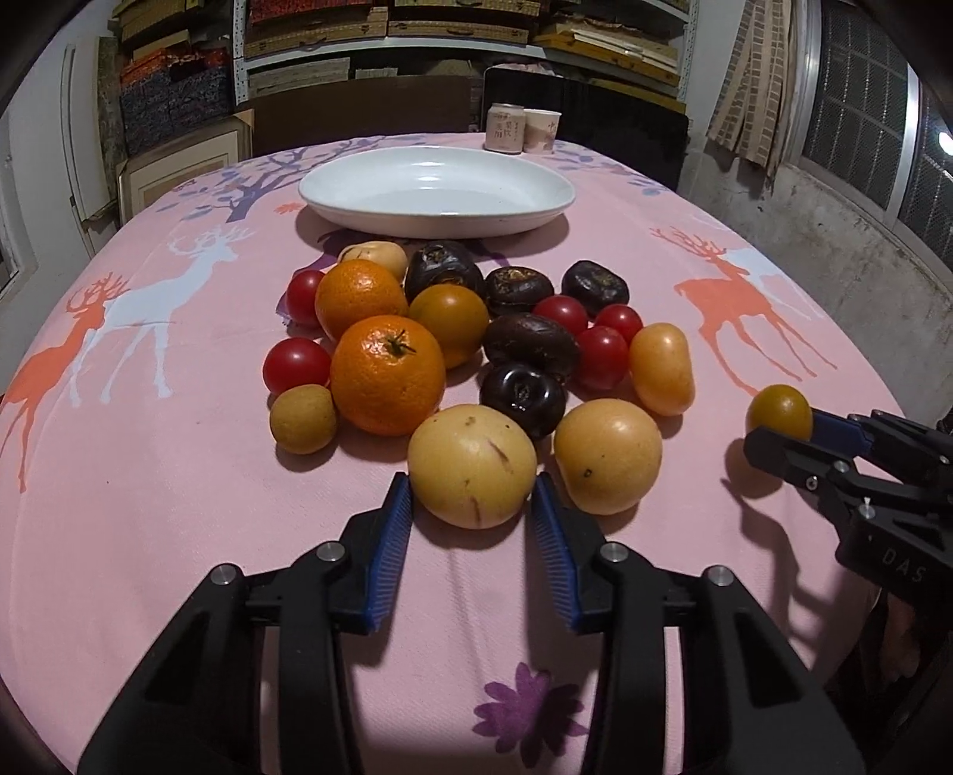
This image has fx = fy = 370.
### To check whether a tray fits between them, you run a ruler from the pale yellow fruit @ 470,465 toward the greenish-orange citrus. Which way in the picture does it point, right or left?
right

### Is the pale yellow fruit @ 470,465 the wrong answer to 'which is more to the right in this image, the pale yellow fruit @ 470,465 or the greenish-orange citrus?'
yes

